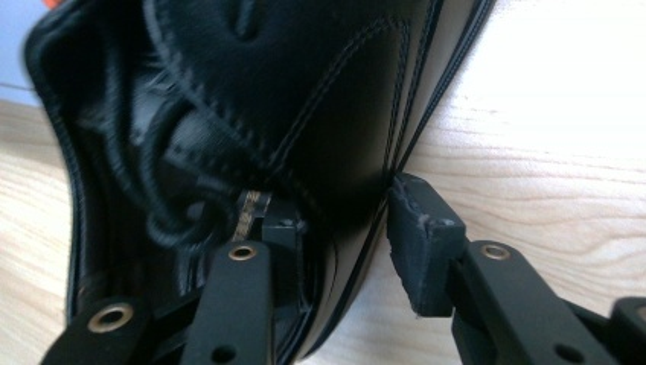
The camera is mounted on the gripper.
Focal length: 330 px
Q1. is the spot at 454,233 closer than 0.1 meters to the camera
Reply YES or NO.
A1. YES

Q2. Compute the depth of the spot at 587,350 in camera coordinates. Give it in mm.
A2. 48 millimeters

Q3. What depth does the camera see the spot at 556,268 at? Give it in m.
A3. 0.122 meters

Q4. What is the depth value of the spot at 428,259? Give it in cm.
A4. 7.5 centimeters

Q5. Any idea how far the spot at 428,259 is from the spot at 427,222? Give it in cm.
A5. 0.8 centimeters

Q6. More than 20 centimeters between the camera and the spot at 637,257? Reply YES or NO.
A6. NO

